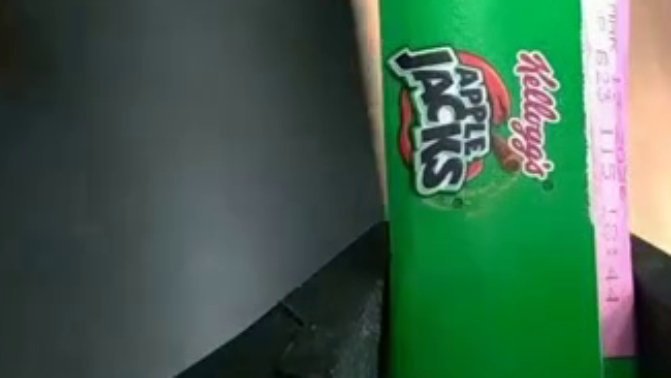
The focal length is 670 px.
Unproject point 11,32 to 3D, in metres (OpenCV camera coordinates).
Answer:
(-0.142, -0.070, 0.321)

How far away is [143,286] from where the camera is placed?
0.298 m

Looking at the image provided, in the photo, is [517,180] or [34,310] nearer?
[517,180]

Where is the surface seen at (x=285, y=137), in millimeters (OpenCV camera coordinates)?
(-21, -23, 305)

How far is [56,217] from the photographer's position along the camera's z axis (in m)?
0.305

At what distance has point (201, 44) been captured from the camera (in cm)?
31.4

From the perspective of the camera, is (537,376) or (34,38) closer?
(537,376)

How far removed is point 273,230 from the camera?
29.8 centimetres

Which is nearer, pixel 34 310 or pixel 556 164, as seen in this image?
pixel 556 164

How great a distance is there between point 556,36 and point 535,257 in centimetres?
2.8

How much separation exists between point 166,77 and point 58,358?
0.407 feet

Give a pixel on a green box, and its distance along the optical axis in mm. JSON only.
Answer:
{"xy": [494, 240], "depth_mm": 80}

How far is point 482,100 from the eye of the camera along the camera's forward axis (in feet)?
0.269

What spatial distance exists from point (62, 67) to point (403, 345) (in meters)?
0.275

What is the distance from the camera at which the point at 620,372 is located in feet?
0.254

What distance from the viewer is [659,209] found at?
0.244 metres

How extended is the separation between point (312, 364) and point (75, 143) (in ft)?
0.883

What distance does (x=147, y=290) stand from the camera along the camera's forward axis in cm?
29.8
